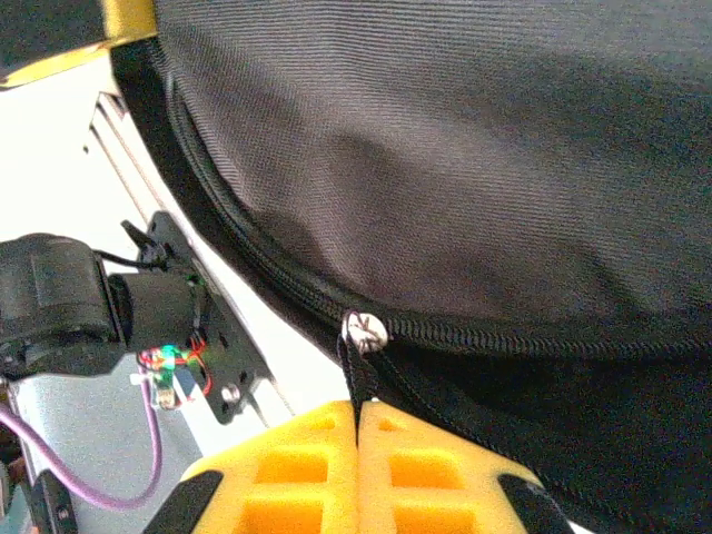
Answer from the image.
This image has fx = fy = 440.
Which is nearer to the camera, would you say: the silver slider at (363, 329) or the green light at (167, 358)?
silver slider

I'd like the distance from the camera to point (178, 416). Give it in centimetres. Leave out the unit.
39.1

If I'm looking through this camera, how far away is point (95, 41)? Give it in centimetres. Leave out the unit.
13.8

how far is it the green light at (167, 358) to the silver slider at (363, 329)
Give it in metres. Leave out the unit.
0.294

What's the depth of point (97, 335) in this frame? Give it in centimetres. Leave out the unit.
27.2

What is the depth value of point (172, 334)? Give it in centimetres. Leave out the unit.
33.3

